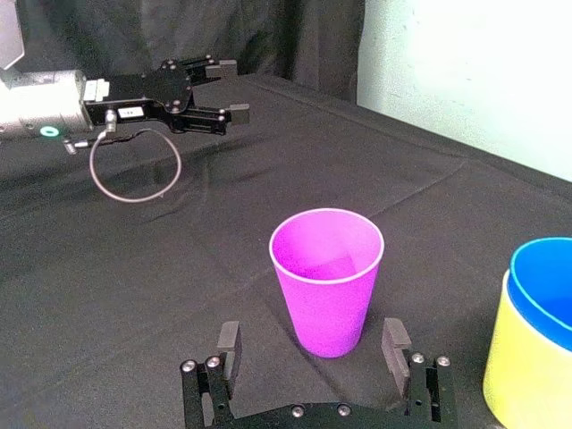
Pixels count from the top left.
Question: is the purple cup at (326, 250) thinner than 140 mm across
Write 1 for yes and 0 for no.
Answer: 1

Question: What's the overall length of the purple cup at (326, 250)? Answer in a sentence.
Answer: The estimate for the length of the purple cup at (326, 250) is 92 mm.

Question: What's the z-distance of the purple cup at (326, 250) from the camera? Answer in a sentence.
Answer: The camera sees the purple cup at (326, 250) at a depth of 237 mm.

